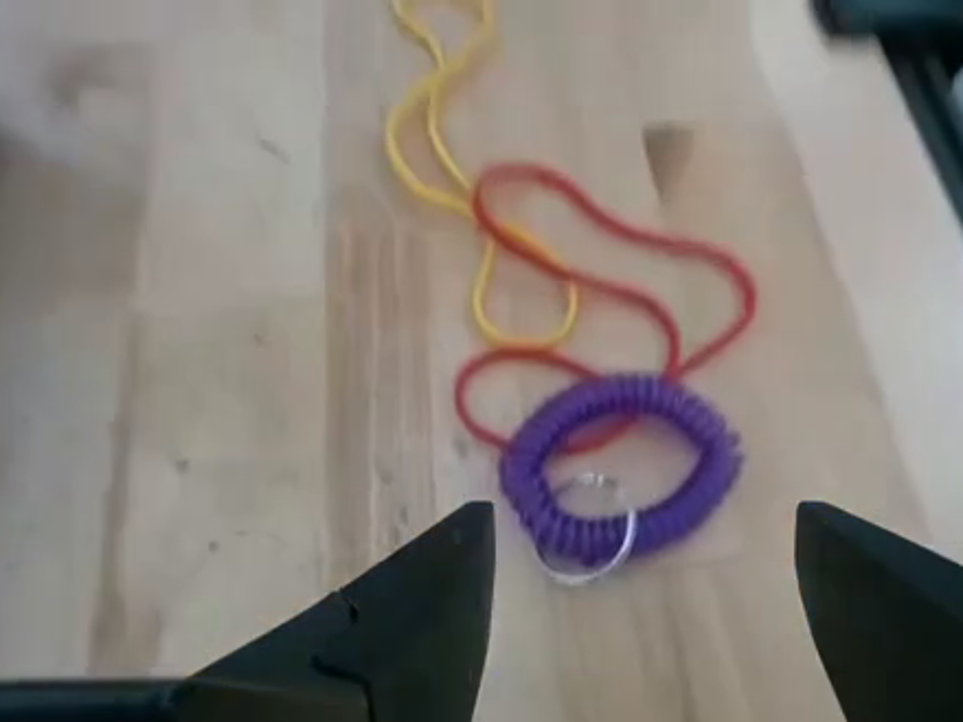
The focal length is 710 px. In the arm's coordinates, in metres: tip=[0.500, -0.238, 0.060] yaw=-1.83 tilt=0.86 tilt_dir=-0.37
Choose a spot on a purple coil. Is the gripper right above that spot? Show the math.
Purple coil: at (573, 536)
Where the gripper would land: (592, 607)
Error right in the image ≈ -0.004 m
Error up in the image ≈ 0.012 m
Image right, in the arm's axes = (cos(yaw), sin(yaw)) = (cos(-1.83), sin(-1.83)) = (-0.256, -0.967)
Image up, in the arm's axes = (-sin(yaw), cos(yaw)) = (0.967, -0.256)
Move = error right × image right + error up × image up = -0.004 × (-0.256, -0.967) + 0.012 × (0.967, -0.256) = (0.013, 0.001) m
New position = tip + move = (0.500, -0.238) + (0.013, 0.001) = (0.513, -0.237) m
Distance to move = √(0.013² + 0.001²) = 0.013 m
Lined up (within 0.02 m)? 0.013 < 0.02, so yes
